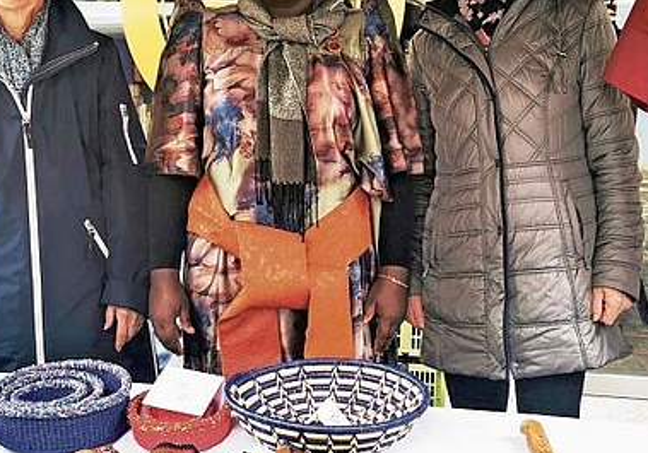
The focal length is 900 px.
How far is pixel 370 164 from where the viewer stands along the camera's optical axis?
75.1 inches

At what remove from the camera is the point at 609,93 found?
1.98 m

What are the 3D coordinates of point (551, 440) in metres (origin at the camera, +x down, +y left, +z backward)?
(0.34, -0.37, -1.46)

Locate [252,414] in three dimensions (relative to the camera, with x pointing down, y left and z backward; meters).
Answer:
(0.28, 0.11, -1.35)

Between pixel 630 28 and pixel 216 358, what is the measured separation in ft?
3.79

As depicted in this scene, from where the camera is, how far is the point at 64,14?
201cm

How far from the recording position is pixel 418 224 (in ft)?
6.83

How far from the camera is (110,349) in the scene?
2.04 metres

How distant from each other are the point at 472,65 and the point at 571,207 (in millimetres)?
382

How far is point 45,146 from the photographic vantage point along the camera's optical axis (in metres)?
1.94

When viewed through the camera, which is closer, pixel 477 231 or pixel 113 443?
pixel 113 443

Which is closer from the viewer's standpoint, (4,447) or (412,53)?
(4,447)

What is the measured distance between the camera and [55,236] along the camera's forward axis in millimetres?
1949

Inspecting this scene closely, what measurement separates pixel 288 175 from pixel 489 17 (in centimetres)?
60

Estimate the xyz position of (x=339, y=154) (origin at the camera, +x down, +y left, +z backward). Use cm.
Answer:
(-15, -3, -190)

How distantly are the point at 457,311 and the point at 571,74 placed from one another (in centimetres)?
59

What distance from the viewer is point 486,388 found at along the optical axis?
2061 mm

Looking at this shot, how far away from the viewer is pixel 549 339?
6.50 feet

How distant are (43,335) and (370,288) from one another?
2.35 feet

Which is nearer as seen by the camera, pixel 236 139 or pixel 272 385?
pixel 272 385

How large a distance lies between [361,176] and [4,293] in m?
0.80
